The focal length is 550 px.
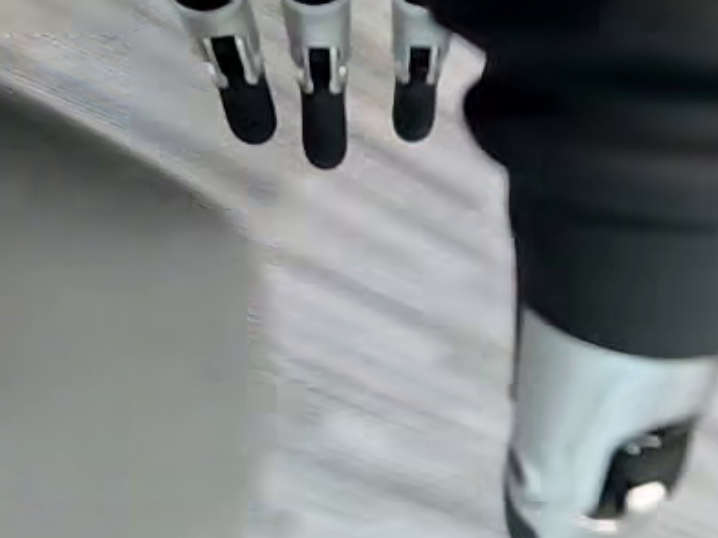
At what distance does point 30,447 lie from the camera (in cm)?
17.9

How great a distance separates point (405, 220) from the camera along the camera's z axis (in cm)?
64.7

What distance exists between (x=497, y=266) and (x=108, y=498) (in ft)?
1.826

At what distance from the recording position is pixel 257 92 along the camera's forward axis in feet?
0.560

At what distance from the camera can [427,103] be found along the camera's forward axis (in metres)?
0.174

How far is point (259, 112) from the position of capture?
179 mm

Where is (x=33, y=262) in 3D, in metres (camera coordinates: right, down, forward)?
(-0.118, -0.003, 0.205)

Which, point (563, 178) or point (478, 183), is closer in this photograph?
point (563, 178)

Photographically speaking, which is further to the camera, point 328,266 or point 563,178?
point 328,266

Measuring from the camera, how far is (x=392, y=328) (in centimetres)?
63.7

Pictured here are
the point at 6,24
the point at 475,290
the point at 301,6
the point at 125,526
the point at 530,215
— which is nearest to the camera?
the point at 530,215

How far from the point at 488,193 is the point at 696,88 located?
65.3 centimetres

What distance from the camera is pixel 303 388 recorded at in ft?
1.969

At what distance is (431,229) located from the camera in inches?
25.85

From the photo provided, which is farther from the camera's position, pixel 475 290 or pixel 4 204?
pixel 475 290

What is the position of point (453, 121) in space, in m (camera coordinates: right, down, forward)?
(0.117, -0.184, 0.673)

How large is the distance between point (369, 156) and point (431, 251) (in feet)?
0.440

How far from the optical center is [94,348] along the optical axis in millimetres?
217

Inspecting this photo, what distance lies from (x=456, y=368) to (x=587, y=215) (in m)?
0.623

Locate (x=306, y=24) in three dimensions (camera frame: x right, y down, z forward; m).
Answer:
(-0.014, -0.067, 0.149)

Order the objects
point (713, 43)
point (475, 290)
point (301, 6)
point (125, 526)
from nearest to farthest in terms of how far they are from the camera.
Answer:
point (713, 43), point (301, 6), point (125, 526), point (475, 290)

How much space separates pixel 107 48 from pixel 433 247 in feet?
1.310

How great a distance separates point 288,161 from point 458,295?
0.256 metres
